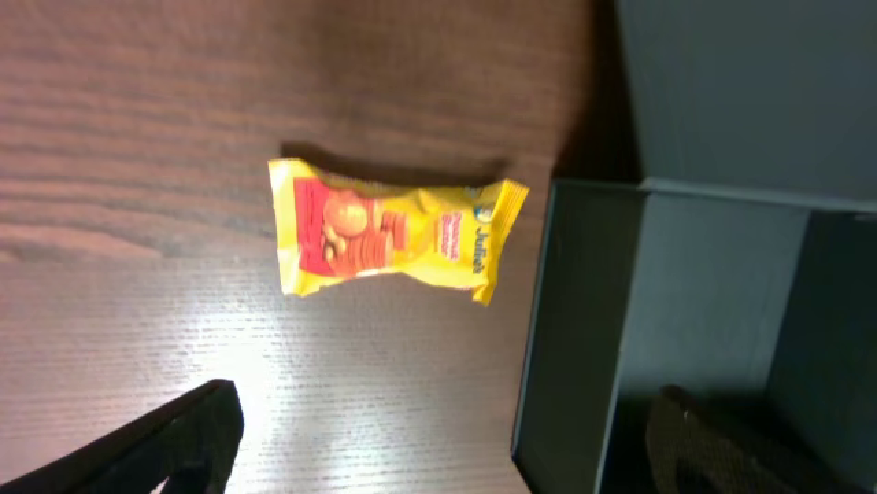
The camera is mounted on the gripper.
the yellow packet near (361, 228) offset left or right:
left: 36 millimetres
the yellow packet near (361, 228) depth (from camera):
207 millimetres
